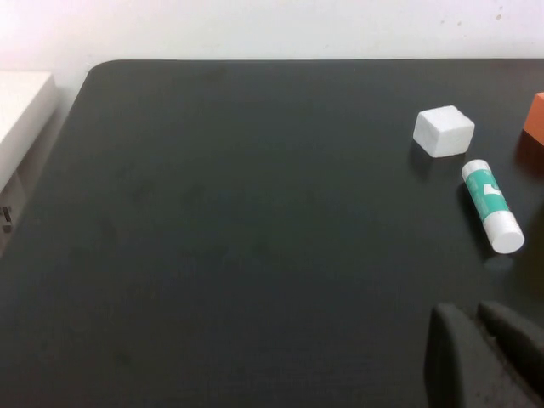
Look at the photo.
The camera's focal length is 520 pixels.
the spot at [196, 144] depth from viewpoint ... 46.3 cm
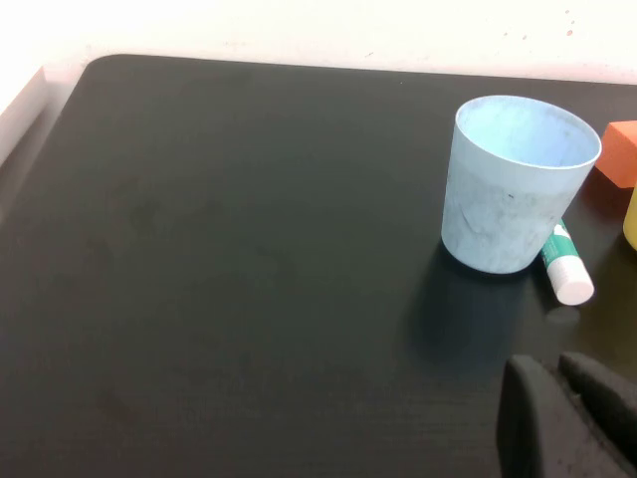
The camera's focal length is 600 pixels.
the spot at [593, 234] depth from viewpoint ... 42.4 cm
